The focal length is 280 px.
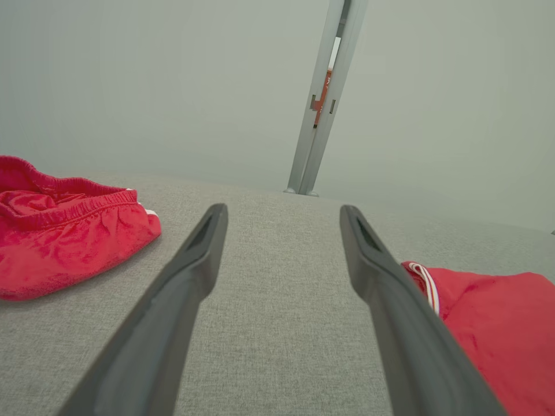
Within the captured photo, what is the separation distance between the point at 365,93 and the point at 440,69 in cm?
19.1

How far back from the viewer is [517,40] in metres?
0.652

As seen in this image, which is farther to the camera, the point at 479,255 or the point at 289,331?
the point at 479,255

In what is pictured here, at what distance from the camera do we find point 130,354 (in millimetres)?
56

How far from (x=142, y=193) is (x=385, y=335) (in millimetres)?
387

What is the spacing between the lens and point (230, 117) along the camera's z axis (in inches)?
27.12

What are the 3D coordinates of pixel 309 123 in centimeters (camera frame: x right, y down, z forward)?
(8.2, -21.7, 71.4)

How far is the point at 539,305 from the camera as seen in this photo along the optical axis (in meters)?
0.282

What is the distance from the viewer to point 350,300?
0.280 meters

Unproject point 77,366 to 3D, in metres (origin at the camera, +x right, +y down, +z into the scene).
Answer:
(-0.135, 0.107, 0.186)

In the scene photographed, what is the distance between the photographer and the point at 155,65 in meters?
0.616

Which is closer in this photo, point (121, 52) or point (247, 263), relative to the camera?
point (247, 263)

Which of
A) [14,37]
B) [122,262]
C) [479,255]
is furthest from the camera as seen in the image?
[14,37]

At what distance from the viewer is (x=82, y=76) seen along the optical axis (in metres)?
0.612

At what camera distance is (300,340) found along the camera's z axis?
0.771 feet

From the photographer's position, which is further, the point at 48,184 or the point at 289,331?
the point at 48,184

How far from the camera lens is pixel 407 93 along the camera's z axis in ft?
2.286

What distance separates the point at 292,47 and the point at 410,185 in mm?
511

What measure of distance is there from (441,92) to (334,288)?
66.4cm

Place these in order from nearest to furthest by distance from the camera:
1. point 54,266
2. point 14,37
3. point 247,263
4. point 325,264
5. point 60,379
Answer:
point 60,379, point 54,266, point 247,263, point 325,264, point 14,37

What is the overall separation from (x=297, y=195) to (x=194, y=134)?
0.363 m

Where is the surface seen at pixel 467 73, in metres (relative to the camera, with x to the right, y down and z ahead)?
(0.473, -0.337, 0.682)

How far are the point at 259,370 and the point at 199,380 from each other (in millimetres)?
43
